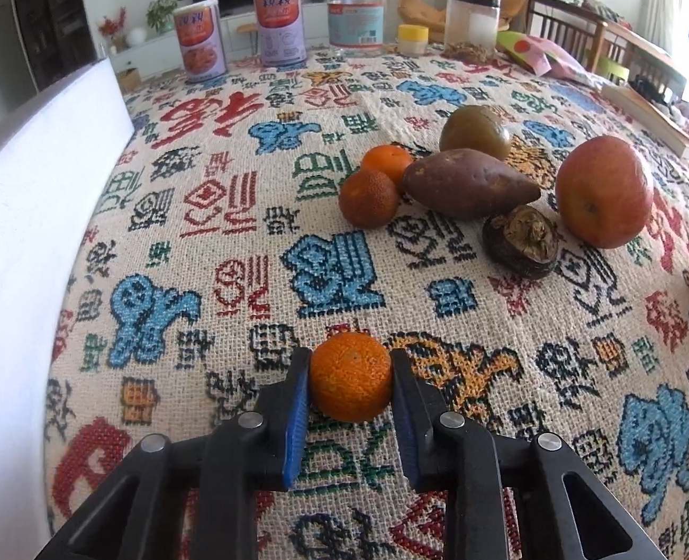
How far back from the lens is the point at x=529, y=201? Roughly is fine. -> Approximately 168 millimetres
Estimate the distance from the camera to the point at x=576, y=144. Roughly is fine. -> Approximately 248 millimetres
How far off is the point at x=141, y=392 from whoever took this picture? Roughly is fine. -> Approximately 123 millimetres
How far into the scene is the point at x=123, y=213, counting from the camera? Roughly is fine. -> Approximately 199 millimetres
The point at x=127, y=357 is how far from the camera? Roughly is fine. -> Approximately 133 millimetres
